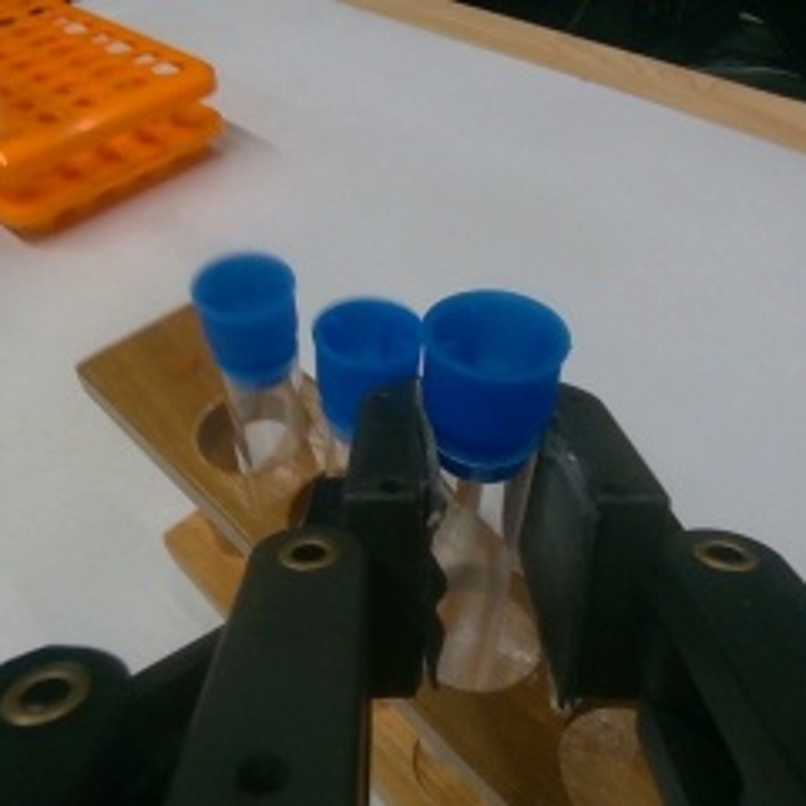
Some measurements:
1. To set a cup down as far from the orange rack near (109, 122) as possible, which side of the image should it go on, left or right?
right
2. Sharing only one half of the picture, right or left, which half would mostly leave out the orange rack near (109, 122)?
right
